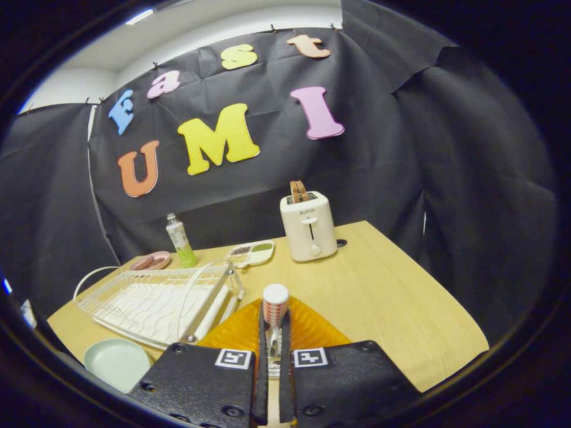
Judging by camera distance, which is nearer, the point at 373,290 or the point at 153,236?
the point at 373,290

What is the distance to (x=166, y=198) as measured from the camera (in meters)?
0.807

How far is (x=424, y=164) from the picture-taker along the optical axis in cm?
62.6

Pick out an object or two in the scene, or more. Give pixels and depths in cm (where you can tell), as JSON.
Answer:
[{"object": "pale green plate", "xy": [116, 361]}, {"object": "white toaster", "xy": [308, 226], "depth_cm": 43.2}, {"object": "spoon", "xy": [276, 301]}, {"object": "ribbed orange basket", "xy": [310, 328]}, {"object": "white wire dish rack", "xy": [157, 302]}, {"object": "pink dish", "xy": [151, 260], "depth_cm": 68.6}]

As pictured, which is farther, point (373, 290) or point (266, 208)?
point (266, 208)

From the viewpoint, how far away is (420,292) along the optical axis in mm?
229

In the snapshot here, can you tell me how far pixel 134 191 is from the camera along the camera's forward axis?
804mm

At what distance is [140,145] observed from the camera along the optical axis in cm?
74.7

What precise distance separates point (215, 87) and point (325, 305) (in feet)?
3.422

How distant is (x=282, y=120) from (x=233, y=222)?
21.42 inches

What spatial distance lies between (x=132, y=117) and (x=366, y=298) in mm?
1402

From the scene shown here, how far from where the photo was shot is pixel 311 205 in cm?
42.7

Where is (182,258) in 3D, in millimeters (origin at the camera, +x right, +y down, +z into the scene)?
(-348, 172, 566)

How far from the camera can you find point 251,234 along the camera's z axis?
32.36 inches

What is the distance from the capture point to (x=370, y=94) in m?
0.626

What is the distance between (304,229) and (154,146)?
0.892m

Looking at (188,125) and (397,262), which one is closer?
(397,262)

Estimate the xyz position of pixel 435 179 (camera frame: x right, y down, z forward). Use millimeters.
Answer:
(616, -167, 589)
